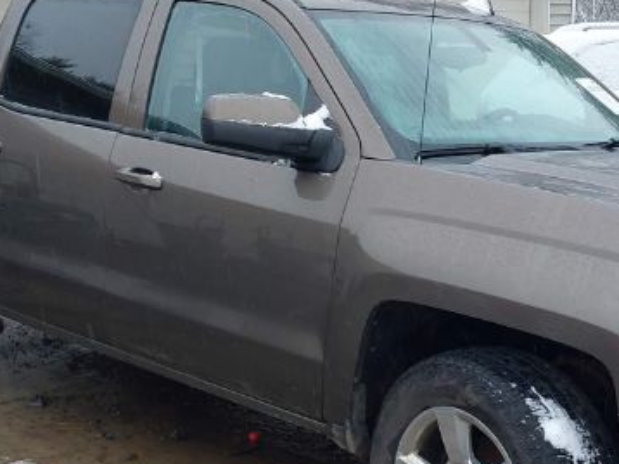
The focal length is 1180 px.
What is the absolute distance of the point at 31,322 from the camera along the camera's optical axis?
16.1 feet

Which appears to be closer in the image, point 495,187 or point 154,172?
point 495,187

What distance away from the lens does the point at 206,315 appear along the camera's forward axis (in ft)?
13.4

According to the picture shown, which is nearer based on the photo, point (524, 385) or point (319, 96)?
point (524, 385)

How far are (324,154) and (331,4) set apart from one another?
749mm

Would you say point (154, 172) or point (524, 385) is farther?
point (154, 172)

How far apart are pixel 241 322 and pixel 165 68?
1073 mm

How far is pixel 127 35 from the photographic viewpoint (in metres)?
4.60

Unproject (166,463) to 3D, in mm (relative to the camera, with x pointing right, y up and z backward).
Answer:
(-587, -952, -4845)

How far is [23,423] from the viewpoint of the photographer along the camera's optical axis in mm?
5337

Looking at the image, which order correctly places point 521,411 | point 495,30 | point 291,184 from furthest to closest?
1. point 495,30
2. point 291,184
3. point 521,411

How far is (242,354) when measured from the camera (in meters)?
3.96

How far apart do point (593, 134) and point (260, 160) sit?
4.14 ft

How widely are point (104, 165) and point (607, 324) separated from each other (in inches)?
86.2

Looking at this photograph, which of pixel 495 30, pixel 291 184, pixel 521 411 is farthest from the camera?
pixel 495 30

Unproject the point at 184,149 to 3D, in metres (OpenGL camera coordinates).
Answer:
(-0.44, 0.29, -4.21)

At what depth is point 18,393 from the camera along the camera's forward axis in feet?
19.0

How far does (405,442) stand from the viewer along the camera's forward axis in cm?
348

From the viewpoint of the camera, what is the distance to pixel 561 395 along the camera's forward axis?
3162mm

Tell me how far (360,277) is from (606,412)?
0.82 m

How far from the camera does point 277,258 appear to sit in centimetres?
381

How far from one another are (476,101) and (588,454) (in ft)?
4.92

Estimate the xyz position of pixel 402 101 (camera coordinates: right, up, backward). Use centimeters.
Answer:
(31, 43, -390)
